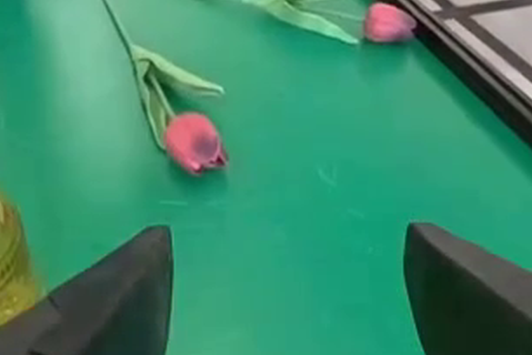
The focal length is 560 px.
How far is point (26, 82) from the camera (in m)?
0.447
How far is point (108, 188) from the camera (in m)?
0.371
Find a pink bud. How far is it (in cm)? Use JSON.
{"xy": [386, 21], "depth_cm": 49.9}
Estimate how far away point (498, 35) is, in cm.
214.4
